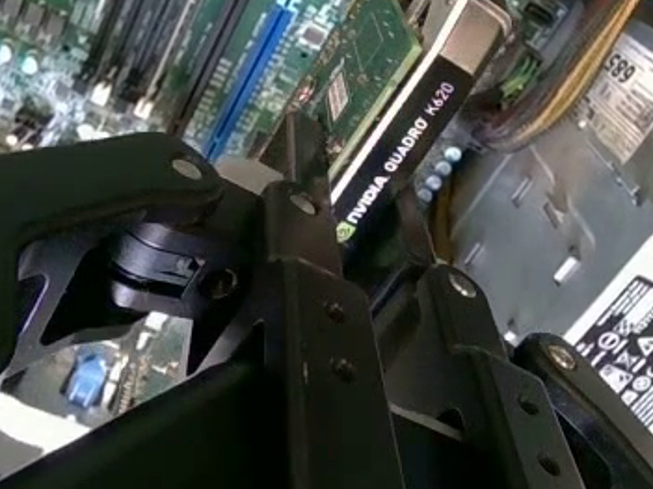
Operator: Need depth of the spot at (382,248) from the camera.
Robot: 14.1 cm from the camera.
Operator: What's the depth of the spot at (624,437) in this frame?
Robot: Roughly 10.4 cm from the viewpoint.
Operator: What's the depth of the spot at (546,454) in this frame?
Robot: The spot at (546,454) sits about 8.5 cm away.
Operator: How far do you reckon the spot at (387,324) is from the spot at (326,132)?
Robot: Around 4.5 cm.
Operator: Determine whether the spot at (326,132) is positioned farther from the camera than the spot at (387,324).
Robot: yes
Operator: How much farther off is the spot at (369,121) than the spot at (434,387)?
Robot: Close to 3.3 cm.
